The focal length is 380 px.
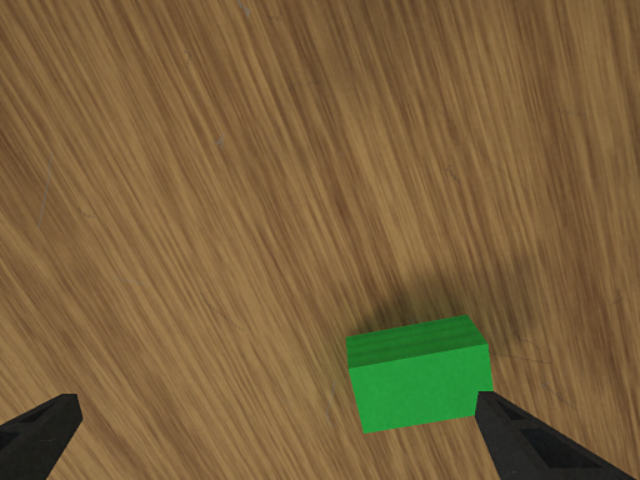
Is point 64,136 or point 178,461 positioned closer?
point 64,136

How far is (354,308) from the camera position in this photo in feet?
0.436

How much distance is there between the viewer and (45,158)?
0.392 feet

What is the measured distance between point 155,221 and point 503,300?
11.9 cm

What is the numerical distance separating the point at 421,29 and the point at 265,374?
0.406ft

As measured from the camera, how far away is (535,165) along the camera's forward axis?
4.61 inches

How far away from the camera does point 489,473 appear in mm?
153

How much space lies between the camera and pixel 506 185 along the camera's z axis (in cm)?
11.9

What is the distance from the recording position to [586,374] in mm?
139

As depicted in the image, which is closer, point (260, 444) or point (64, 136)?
point (64, 136)

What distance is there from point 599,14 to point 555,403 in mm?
129

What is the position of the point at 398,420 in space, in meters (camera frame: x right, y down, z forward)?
(0.025, 0.059, 0.124)

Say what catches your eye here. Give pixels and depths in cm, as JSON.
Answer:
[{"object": "block", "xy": [418, 373], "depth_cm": 11.9}]

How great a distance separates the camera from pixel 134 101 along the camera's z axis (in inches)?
4.49

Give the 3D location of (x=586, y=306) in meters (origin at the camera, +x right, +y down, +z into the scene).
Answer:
(0.091, 0.023, 0.131)

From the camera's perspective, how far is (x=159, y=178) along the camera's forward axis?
0.396ft

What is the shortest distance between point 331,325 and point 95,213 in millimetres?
87
